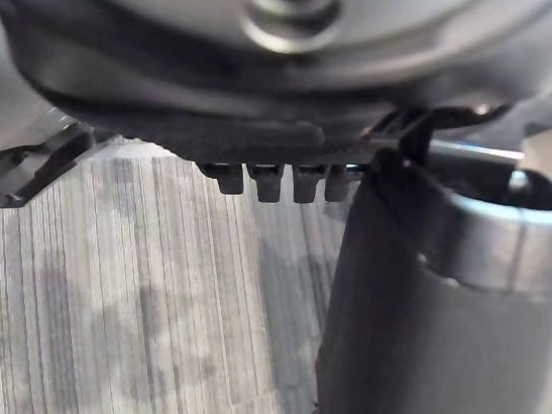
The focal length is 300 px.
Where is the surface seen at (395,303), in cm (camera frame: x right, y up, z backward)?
(2.1, -1.7, -5.3)

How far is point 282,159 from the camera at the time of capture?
81 mm

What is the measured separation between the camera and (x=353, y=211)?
0.071 meters

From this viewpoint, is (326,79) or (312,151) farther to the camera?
(312,151)

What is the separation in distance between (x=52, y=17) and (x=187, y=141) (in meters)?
0.031

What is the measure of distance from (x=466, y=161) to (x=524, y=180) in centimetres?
1.1

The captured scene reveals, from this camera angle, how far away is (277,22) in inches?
1.75

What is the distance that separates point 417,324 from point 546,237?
0.023 m

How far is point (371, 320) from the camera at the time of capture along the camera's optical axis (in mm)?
57

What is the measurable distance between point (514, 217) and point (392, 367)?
3.3 cm

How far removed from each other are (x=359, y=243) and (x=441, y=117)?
1.13 inches

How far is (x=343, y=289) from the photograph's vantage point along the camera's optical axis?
67 millimetres

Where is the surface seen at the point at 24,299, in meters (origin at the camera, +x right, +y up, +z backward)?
(-0.441, -0.162, -0.549)

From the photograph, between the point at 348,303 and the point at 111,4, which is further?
the point at 348,303

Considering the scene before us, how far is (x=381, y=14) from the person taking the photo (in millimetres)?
42

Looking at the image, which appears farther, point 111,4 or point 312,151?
point 312,151

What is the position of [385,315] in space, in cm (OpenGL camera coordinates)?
(2.0, -2.0, -5.4)

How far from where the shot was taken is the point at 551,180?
5.0 centimetres

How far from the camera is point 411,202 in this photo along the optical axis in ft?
0.171

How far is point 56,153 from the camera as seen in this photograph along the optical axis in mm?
145
